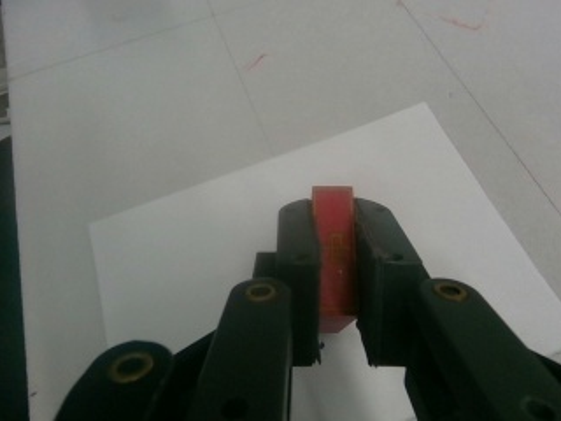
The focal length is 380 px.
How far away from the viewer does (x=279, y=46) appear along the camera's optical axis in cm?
18.5

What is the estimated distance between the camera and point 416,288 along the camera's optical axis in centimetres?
7.3

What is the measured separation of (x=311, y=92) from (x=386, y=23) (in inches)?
2.21

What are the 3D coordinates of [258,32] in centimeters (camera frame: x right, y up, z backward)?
(-1.1, 8.9, -19.1)

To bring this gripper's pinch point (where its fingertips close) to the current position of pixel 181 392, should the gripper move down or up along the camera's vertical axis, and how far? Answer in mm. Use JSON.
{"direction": "down", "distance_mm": 21}

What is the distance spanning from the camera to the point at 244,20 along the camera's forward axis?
195 millimetres

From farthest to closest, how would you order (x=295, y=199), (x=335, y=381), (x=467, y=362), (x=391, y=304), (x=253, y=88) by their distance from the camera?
1. (x=253, y=88)
2. (x=295, y=199)
3. (x=335, y=381)
4. (x=391, y=304)
5. (x=467, y=362)

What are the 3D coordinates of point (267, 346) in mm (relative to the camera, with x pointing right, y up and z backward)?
(-2, -21, -58)

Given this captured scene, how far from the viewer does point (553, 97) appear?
15.9cm

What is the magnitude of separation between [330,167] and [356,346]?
6.9 centimetres

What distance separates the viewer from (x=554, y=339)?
0.394 ft

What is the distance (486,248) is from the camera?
0.135 metres

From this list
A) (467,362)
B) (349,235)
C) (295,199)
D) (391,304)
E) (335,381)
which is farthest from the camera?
(295,199)

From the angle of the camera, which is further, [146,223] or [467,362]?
[146,223]

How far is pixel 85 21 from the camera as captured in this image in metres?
0.205

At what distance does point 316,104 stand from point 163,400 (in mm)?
140

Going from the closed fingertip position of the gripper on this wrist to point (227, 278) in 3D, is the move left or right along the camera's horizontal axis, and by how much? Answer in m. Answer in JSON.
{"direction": "left", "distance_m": 0.033}

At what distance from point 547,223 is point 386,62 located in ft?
0.320

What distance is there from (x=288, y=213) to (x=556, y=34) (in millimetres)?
169

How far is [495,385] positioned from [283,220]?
60 millimetres

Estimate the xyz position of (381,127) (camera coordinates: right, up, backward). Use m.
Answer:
(0.043, 0.035, -0.160)

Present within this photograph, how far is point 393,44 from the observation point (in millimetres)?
180

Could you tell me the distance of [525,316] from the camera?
0.124 m

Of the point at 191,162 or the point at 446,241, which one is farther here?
the point at 191,162

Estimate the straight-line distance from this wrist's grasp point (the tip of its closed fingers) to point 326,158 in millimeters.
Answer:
54

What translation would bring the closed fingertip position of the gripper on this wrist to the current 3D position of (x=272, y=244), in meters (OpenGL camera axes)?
(-0.017, -0.004, -0.032)

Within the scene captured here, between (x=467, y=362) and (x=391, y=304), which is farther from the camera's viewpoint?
(x=391, y=304)
